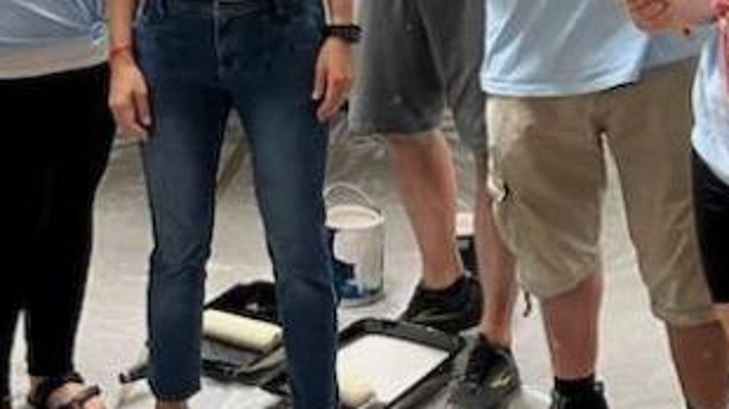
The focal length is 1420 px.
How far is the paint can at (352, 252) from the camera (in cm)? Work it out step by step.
Endpoints: (352, 184), (358, 308)
Actual size ≈ 26.3 cm
Size in pixels = √((358 - 352)² + (308 - 184)²) = 124 px
Distance from the camera = focal length · actual size / size in pixels = 1420 · 26.3 / 124 = 301.2 cm
